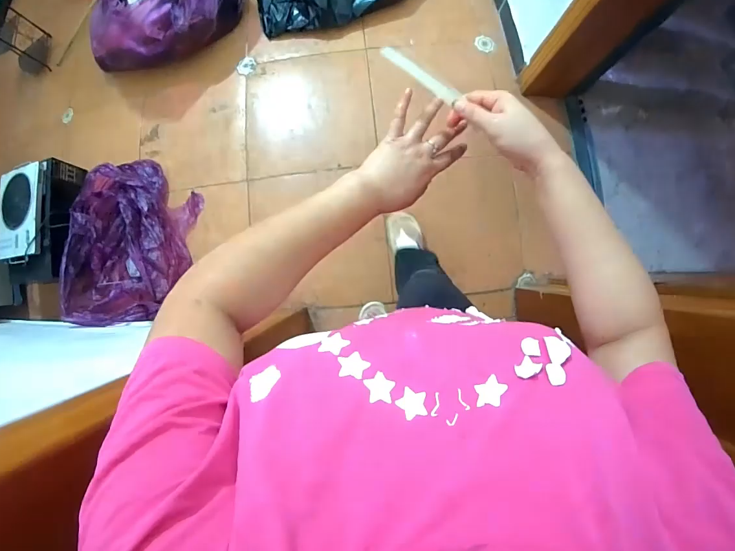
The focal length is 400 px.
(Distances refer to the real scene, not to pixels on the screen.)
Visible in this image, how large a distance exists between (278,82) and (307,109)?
0.579 feet

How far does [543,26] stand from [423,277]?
39.27 inches

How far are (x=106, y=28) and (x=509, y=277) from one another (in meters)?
1.847

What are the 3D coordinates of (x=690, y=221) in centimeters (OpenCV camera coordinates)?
(153.4, -21.4, 141.9)

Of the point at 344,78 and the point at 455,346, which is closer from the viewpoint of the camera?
the point at 455,346

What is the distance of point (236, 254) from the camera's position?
34.3 cm

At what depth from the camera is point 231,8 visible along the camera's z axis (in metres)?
1.324

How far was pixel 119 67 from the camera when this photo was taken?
1351 millimetres

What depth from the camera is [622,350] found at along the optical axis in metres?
0.323

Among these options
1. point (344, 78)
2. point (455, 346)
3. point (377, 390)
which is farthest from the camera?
point (344, 78)

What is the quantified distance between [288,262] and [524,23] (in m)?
1.432

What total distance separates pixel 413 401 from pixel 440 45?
154.2 centimetres

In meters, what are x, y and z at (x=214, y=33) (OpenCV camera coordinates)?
(-0.633, -0.980, 1.326)

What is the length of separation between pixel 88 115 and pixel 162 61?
0.483m

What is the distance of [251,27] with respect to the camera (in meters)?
1.397

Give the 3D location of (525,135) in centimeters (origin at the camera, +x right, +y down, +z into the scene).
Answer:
(16.5, -14.3, 37.4)

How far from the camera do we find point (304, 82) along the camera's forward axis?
56.36 inches

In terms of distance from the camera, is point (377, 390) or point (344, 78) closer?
point (377, 390)

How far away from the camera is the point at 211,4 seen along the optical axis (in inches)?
46.99

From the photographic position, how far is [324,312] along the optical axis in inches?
55.90

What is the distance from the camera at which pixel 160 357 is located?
0.263 metres

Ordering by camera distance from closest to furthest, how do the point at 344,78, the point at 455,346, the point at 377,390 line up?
the point at 377,390 < the point at 455,346 < the point at 344,78
